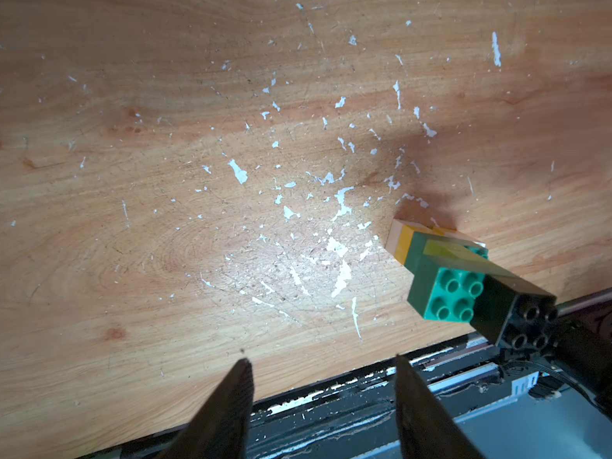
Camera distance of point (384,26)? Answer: Roughly 207 millimeters from the viewpoint.
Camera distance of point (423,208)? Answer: Roughly 260 millimeters from the viewpoint.
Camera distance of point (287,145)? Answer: Roughly 221 millimeters from the viewpoint.
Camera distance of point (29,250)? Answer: Roughly 213 millimeters from the viewpoint.
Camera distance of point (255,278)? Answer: Roughly 251 millimeters from the viewpoint.
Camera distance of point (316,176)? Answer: Roughly 233 millimeters from the viewpoint.
